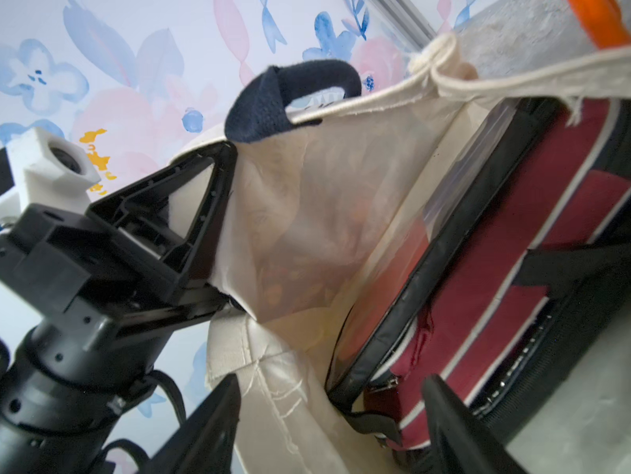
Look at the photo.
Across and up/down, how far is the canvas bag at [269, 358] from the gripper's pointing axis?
0.048 metres left, 0.057 metres down
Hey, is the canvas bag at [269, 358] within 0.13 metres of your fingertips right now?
yes
